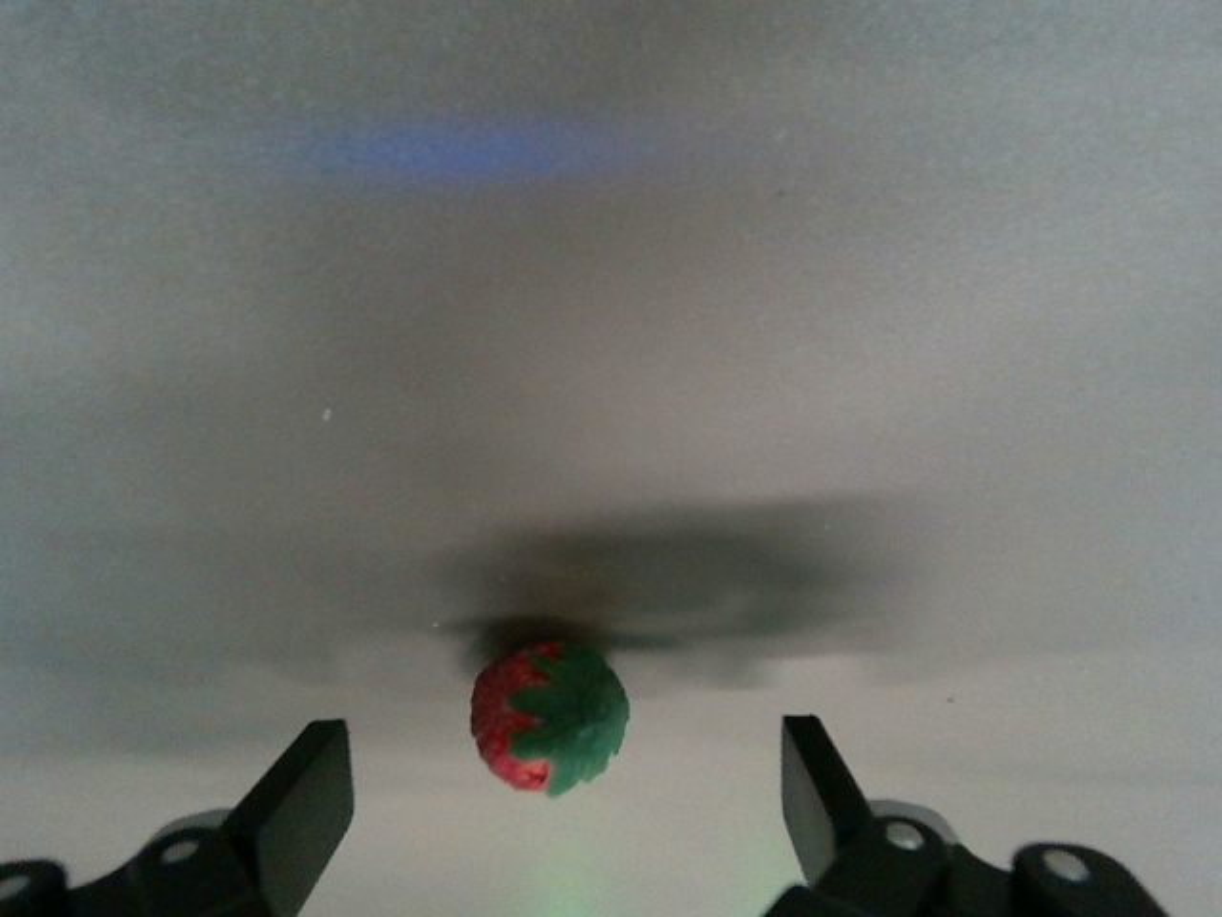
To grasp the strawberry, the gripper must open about 32 mm.
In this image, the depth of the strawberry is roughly 150 mm.
